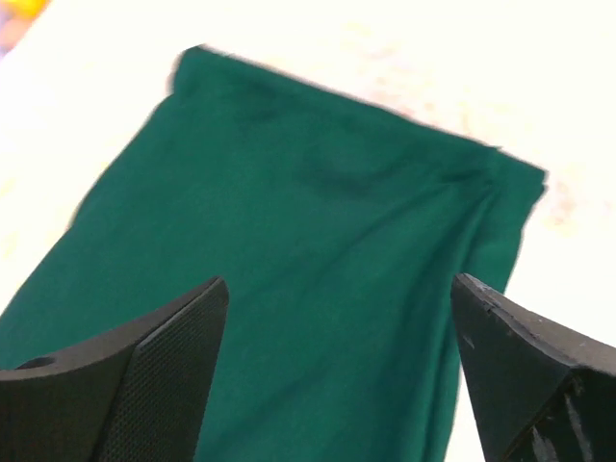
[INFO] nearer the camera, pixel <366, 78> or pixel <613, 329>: pixel <613, 329>
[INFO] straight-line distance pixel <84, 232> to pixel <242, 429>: 17.3 cm
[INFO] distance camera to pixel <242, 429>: 26.5 cm
